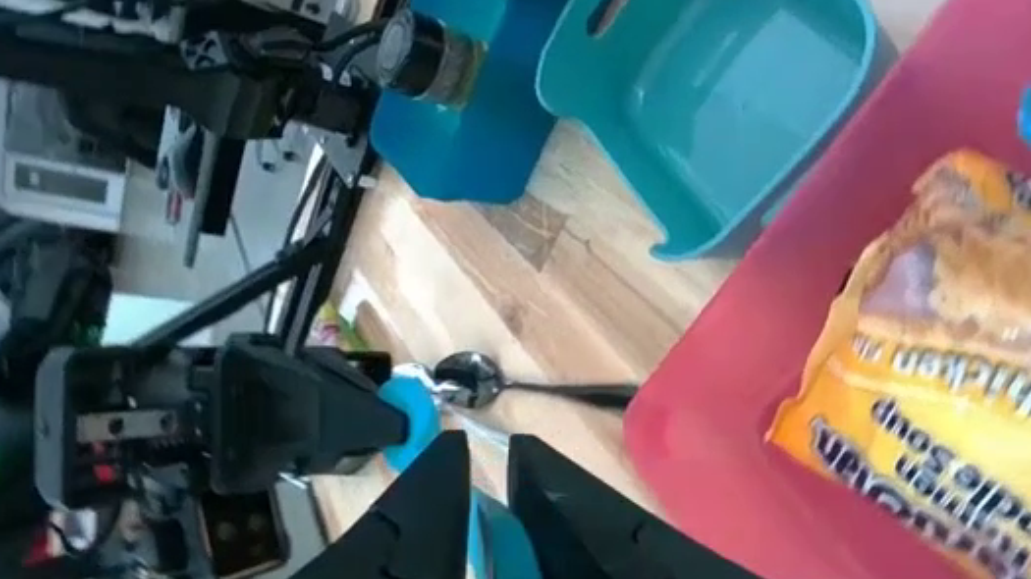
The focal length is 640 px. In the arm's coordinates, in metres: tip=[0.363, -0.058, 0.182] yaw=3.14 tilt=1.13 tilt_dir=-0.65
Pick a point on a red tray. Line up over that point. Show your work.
Red tray: pixel (780, 521)
Spot straight below the gripper: (918, 473)
Offset right in the picture ≈ -0.059 m
Offset up in the picture ≈ -0.015 m
Picture right, in the arm's axes = (cos(yaw), sin(yaw)) = (cos(3.14), sin(3.14)) = (-1.000, 0.002)
Picture up, in the arm's axes = (-sin(yaw), cos(yaw)) = (-0.002, -1.000)
Move = offset right × picture right + offset up × picture up = -0.059 × (-1.000, 0.002) + (-0.015) × (-0.002, -1.000) = (0.059, 0.015) m
New position = tip + move = (0.363, -0.058) + (0.059, 0.015) = (0.422, -0.043) m
Length of the move = √(0.059² + 0.015²) = 0.061 m
Already lined up (within 0.02 m)? 0.061 ≥ 0.02, so no
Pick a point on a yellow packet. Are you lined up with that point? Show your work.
Yellow packet: pixel (922, 417)
Spot straight below the gripper: (918, 473)
Offset right in the picture ≈ 0.004 m
Offset up in the picture ≈ 0.017 m
Picture right, in the arm's axes = (cos(yaw), sin(yaw)) = (cos(3.14), sin(3.14)) = (-1.000, 0.002)
Picture up, in the arm's axes = (-sin(yaw), cos(yaw)) = (-0.002, -1.000)
Move = offset right × picture right + offset up × picture up = 0.004 × (-1.000, 0.002) + 0.017 × (-0.002, -1.000) = (-0.004, -0.017) m
New position = tip + move = (0.363, -0.058) + (-0.004, -0.017) = (0.359, -0.075) m
Length of the move = √((-0.004)² + (-0.017)²) = 0.017 m
Lined up (within 0.02 m)? 0.017 < 0.02, so yes
